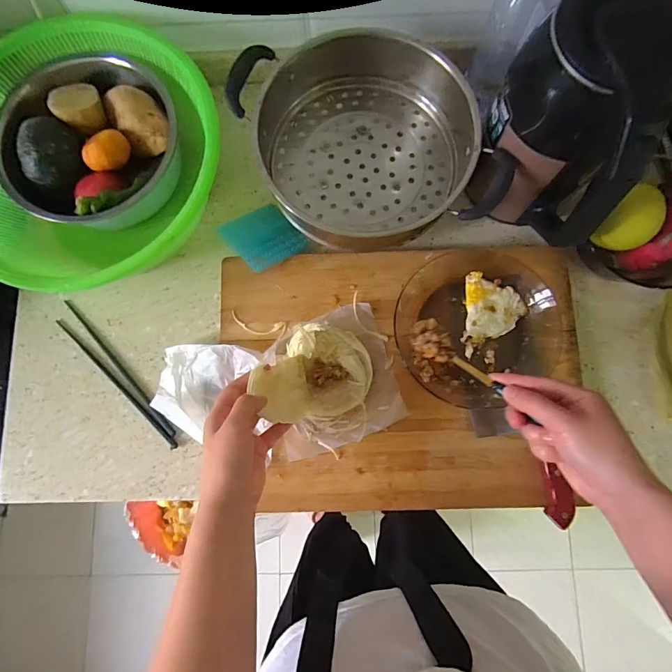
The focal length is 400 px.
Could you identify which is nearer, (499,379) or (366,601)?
(499,379)

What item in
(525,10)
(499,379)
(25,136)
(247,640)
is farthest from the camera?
(25,136)

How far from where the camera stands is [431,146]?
1.746 feet

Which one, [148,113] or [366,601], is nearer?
[366,601]

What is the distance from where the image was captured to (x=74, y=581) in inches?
56.67

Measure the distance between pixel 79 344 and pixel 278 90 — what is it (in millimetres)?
416

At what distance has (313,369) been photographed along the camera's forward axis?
1.596 ft

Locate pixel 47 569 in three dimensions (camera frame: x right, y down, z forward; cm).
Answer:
(-99.6, 80.8, 137.8)

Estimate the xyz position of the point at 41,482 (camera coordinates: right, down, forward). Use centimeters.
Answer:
(-37.2, 18.4, 50.3)

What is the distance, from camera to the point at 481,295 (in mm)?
492

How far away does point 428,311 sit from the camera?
50.9 centimetres

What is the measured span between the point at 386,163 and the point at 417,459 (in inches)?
15.03

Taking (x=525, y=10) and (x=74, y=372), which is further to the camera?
(x=74, y=372)

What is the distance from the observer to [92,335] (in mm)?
537

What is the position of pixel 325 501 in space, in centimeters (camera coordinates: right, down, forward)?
(-1.2, 19.6, 47.1)

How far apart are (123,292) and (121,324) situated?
0.045 m

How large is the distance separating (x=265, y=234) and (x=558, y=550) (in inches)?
50.94

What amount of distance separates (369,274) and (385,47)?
12.49 inches

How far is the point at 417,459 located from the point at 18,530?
1.505 metres

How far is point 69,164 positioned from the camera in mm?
490

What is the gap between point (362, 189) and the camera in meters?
0.521

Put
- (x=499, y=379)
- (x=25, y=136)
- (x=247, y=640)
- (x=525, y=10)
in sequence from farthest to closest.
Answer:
1. (x=25, y=136)
2. (x=525, y=10)
3. (x=499, y=379)
4. (x=247, y=640)

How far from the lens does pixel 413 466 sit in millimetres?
478
